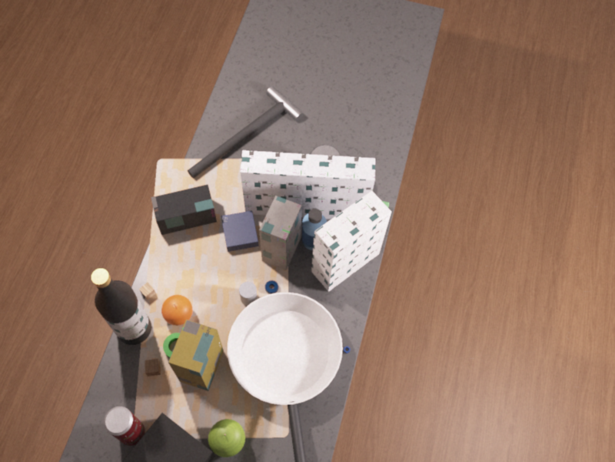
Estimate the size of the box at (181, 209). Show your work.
Actual span ≈ 12.9 cm
Endpoints: (155, 216), (212, 203)
Apparent span = √((212 - 155)² + (216 - 203)²) = 58 px
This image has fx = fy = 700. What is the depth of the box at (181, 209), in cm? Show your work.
Depth = focal length × actual span / apparent span = 700 × 12.9 / 58 = 155.7 cm
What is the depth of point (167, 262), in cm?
157.5
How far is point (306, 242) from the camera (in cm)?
157.4
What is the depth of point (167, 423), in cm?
137.0
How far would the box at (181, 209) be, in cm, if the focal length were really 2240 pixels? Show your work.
Depth = focal length × actual span / apparent span = 2240 × 12.9 / 58 = 498.2 cm
